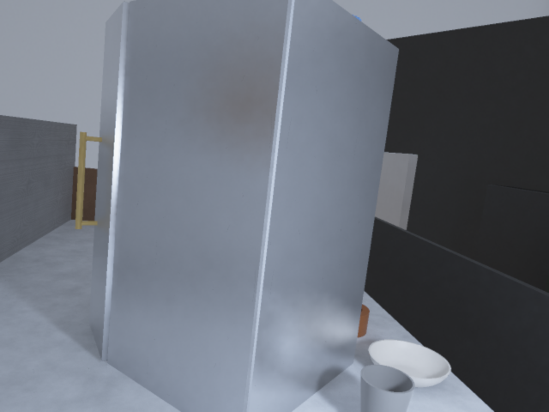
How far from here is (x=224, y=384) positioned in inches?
21.05

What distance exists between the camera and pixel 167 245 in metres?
0.59

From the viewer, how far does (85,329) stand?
794mm

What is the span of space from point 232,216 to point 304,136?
0.428 ft

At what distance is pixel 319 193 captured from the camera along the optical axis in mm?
571

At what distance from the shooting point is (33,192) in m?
1.29

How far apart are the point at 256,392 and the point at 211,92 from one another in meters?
0.38

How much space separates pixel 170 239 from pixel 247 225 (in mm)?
140

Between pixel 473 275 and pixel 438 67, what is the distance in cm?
336.0

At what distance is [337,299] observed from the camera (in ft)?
2.22

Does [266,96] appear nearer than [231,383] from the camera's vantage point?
Yes

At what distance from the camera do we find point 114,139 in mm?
641

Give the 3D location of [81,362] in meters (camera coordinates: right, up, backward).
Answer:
(-0.309, -0.252, -0.680)

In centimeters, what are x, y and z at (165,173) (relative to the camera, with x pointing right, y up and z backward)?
(-15.1, 4.4, -58.3)

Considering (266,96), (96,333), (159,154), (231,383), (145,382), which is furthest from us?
(96,333)

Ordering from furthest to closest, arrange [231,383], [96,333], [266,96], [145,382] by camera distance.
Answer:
[96,333], [145,382], [231,383], [266,96]

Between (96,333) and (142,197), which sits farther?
(96,333)

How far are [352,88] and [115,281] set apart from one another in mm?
463

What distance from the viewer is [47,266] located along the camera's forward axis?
111.7 cm

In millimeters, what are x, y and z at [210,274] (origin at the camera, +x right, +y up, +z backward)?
(-82, -87, -540)

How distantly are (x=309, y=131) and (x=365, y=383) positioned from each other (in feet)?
1.11

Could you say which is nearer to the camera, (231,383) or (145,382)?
(231,383)

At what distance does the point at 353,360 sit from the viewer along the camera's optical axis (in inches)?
31.03
